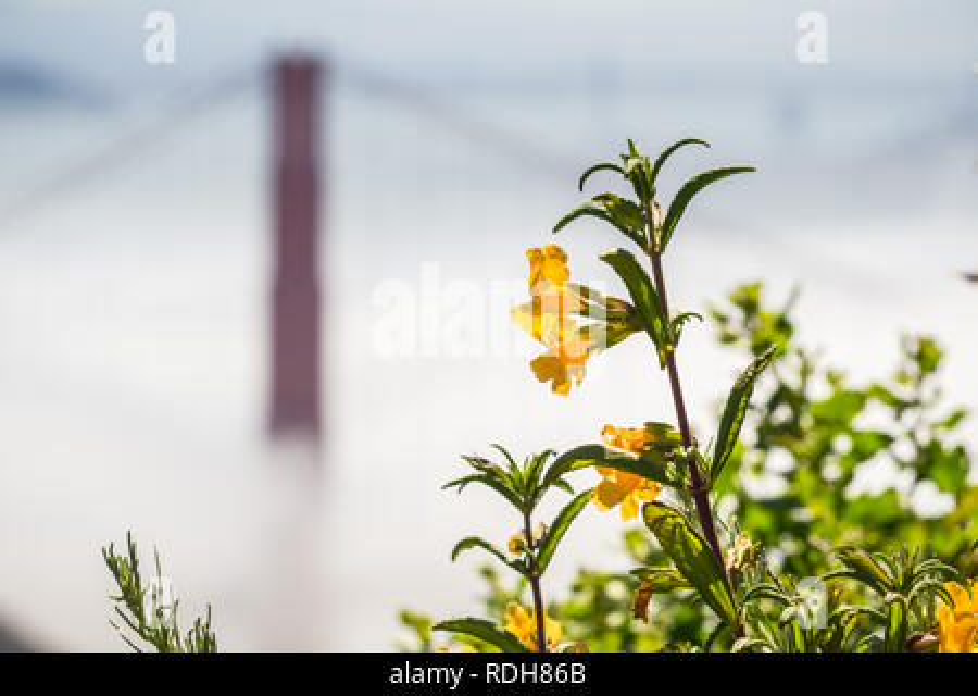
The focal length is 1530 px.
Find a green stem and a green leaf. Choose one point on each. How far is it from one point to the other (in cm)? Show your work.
Green stem: pixel (683, 420), depth: about 39.4 cm
Green leaf: pixel (737, 412), depth: about 40.6 cm
Gap across the image: about 1.6 cm
Depth gap = 40.6 - 39.4 = 1.2 cm
Total distance = sqrt(gap across the image^2 + depth gap^2) = sqrt(1.6^2 + 1.2^2) = 2.0 cm
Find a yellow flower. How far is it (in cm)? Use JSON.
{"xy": [555, 320], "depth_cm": 42.2}
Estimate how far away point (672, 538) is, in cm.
40.4
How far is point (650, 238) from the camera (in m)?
0.396
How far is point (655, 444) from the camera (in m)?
0.412
